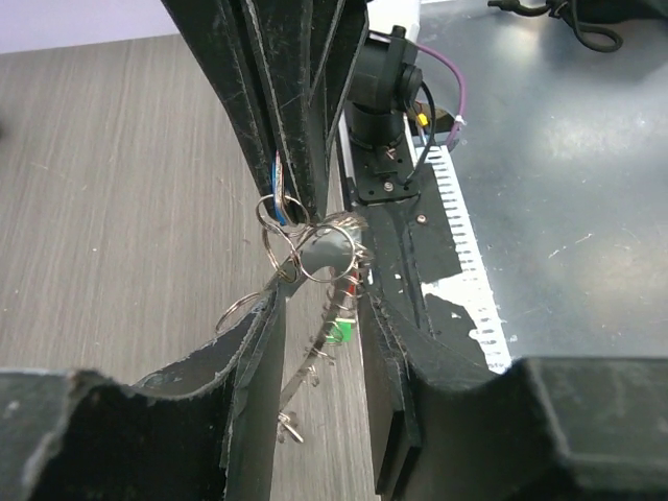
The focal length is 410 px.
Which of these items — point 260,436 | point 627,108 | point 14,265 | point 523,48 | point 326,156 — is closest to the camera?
point 260,436

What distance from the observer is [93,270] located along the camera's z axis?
453 mm

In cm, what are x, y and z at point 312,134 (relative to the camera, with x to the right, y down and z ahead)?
(-0.7, -3.5, 12.1)

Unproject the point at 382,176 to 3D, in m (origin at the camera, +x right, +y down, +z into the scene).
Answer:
(0.055, -0.088, 0.476)

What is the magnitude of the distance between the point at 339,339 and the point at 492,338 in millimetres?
147

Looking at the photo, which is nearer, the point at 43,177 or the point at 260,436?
the point at 260,436

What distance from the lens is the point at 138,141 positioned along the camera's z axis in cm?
53.6

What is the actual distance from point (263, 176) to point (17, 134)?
0.612 metres

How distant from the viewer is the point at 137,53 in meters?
0.617

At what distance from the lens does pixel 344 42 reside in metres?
0.143

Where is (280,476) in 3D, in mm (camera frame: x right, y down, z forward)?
(-47, 194, 353)

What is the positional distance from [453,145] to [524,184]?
9.5 cm

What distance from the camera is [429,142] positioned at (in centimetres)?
44.1

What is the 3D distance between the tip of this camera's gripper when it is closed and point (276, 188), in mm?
48

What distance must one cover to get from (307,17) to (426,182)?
1.297 feet

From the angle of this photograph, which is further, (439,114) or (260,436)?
(439,114)

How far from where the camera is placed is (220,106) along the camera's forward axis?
555 millimetres

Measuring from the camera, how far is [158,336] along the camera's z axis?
0.416 metres

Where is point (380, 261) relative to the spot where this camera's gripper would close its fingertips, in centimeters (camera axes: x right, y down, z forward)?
(5.2, -0.9, 28.8)

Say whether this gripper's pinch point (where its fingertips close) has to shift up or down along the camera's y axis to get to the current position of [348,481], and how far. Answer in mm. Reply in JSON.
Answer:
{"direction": "down", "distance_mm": 178}

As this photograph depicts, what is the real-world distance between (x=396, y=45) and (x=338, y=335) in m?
0.275

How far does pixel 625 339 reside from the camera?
15.17 inches

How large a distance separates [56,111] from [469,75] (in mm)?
575

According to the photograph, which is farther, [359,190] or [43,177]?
[43,177]

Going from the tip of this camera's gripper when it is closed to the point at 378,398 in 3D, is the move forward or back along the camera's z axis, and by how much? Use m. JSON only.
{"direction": "back", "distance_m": 0.042}

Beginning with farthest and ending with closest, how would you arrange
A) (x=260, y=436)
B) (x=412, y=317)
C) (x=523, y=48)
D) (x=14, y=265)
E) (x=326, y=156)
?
1. (x=523, y=48)
2. (x=14, y=265)
3. (x=412, y=317)
4. (x=326, y=156)
5. (x=260, y=436)

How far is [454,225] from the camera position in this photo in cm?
45.1
